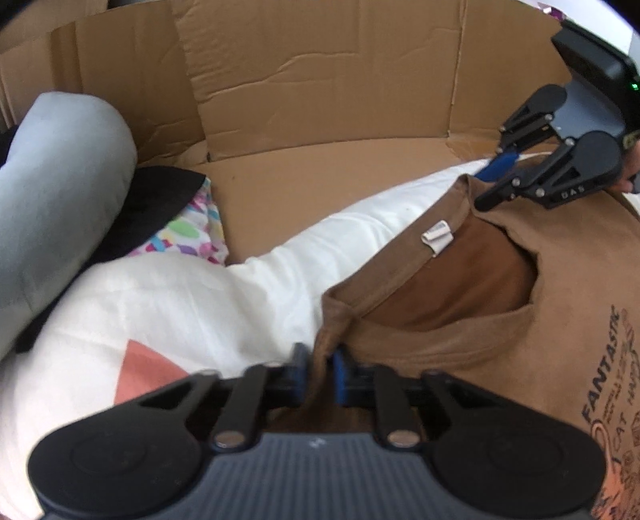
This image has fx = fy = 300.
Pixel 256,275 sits 19.1 cm from the camera.
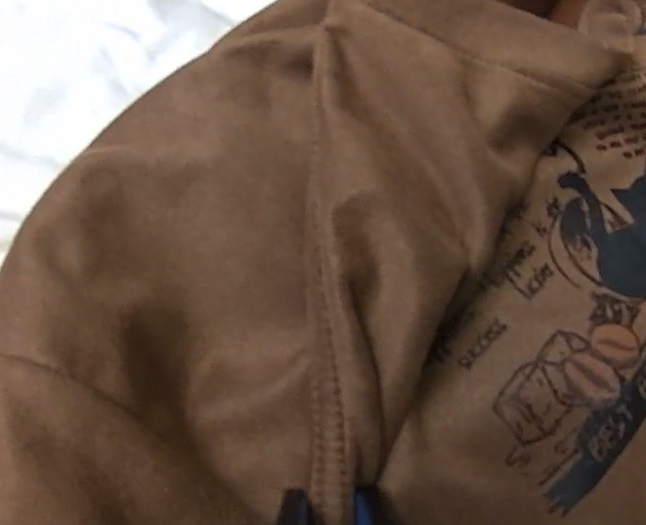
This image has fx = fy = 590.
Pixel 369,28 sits 17.8 cm from the camera.
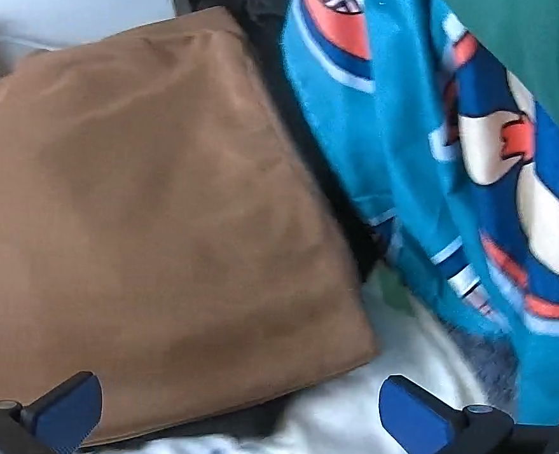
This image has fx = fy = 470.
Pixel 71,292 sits 25.5 cm from the camera.
